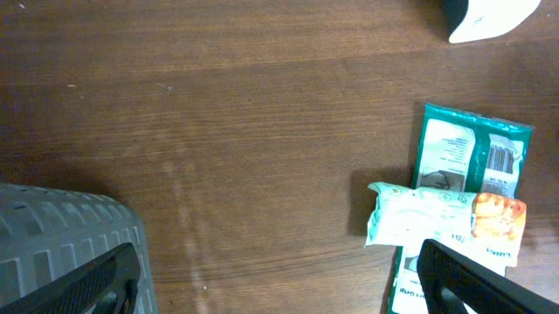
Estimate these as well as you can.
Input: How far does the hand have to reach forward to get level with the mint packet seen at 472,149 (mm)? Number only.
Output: 254
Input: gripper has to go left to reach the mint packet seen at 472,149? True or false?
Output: false
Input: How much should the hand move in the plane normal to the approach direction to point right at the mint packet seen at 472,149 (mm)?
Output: 244 right and 75 down
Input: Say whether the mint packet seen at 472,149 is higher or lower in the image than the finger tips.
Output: higher
